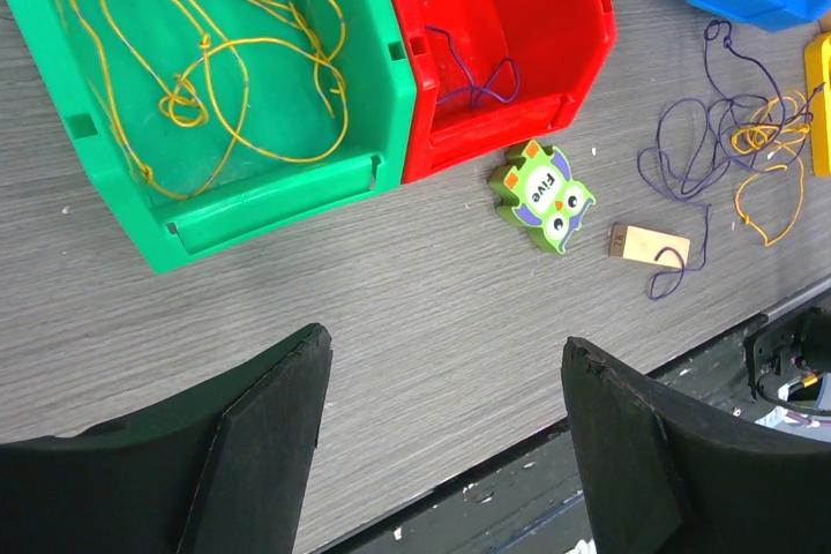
<question>Does a rightward nudge carry the red box at (556,35) toward the centre or away from the centre of the image?
[a] away from the centre
[b] toward the centre</question>
<answer>[a]</answer>
<question>Ignoring the half of the frame that the block at (638,242) is missing from, which half remains to look at, right or left?
[a] left
[b] right</question>
<answer>[b]</answer>
